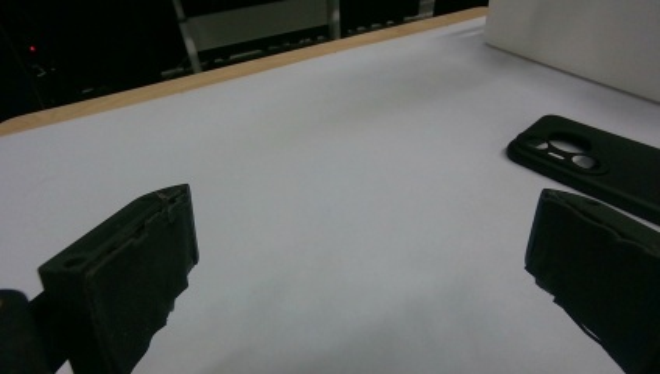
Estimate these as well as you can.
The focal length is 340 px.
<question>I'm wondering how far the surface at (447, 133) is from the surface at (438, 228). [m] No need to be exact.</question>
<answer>They're about 0.11 meters apart.</answer>
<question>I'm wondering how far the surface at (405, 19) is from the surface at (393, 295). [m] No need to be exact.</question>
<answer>They're about 2.68 meters apart.</answer>
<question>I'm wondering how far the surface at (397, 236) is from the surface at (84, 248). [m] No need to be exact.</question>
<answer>They're about 0.17 meters apart.</answer>
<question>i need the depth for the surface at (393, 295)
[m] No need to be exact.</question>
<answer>0.18 meters, roughly.</answer>
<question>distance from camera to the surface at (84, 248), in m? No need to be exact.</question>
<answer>Somewhere near 0.06 meters.</answer>
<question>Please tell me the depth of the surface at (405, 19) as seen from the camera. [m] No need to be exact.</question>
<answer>Around 2.47 meters.</answer>
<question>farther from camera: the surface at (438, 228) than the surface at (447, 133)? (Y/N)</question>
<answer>N</answer>
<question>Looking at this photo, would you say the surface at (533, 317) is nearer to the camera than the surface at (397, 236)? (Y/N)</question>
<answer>Y</answer>
